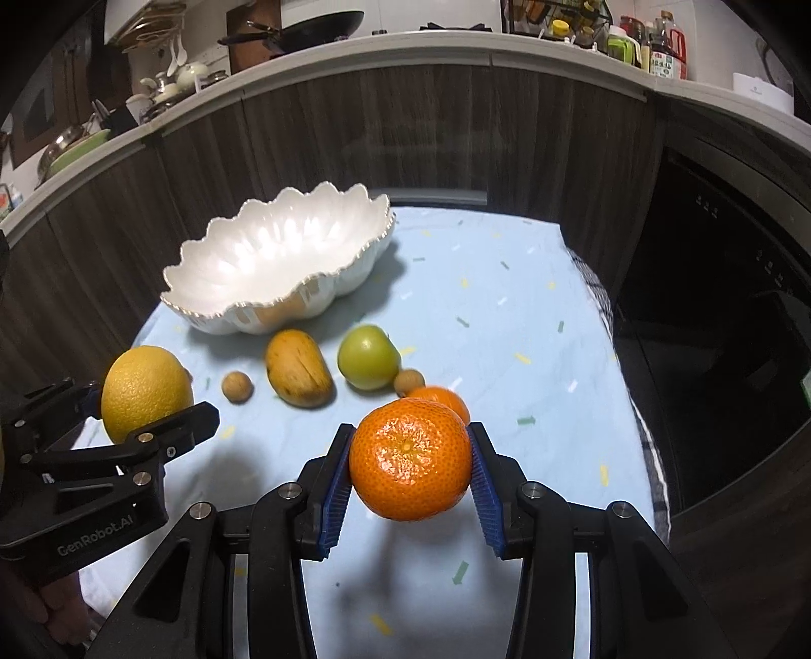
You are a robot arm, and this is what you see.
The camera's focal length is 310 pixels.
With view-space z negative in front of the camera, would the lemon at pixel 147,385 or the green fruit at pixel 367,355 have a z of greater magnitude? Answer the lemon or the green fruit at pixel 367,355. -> The green fruit.
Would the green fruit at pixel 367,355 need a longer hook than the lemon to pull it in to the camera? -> Yes.
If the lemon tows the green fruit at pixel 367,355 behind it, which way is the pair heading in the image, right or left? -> Left.
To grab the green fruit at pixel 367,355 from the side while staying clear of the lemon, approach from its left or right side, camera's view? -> Right.
